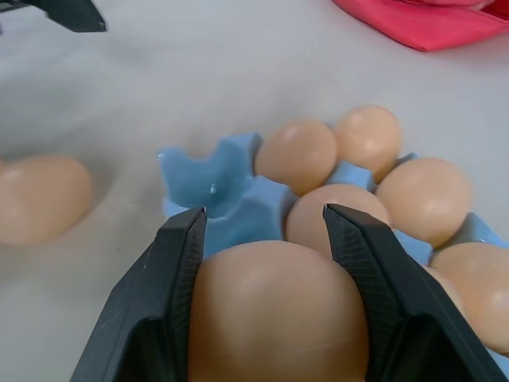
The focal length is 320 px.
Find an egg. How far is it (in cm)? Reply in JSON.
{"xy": [296, 158], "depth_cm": 16.2}
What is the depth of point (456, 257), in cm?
12.6
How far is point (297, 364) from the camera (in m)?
0.061
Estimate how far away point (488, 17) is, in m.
0.351
